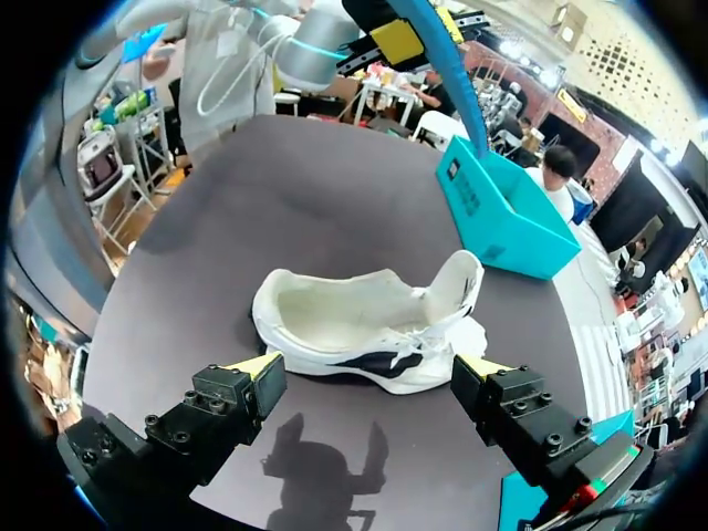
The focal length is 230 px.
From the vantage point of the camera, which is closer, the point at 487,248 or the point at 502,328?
the point at 502,328

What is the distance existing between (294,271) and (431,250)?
25.2 cm

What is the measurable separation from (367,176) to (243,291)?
39.3cm

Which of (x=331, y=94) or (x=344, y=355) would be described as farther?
(x=331, y=94)

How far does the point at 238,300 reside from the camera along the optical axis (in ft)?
0.899

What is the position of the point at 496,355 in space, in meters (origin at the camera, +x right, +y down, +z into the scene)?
(0.209, 0.138, 0.327)

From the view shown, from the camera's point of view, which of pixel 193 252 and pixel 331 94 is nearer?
pixel 193 252

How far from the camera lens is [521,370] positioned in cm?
7.3

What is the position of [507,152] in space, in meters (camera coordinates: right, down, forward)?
(2.220, -1.938, 2.923)

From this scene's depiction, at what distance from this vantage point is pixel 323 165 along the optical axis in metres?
0.513

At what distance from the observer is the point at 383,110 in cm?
239.0

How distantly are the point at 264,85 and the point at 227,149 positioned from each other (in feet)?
1.269

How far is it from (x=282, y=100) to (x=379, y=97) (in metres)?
1.174

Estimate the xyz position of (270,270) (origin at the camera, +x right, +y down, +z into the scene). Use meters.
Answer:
(-0.142, -0.002, 0.314)

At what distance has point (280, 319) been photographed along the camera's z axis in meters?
0.181

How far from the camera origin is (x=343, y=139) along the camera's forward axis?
63.3cm

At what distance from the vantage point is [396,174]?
57.3 cm

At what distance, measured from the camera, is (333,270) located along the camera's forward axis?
344mm

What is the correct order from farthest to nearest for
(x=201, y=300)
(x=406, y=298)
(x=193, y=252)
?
(x=193, y=252), (x=201, y=300), (x=406, y=298)

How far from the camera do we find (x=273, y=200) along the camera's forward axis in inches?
15.75

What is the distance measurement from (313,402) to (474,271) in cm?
21.7

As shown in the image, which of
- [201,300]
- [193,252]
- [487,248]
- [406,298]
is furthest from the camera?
[487,248]

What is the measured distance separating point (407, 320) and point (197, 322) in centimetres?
26.4
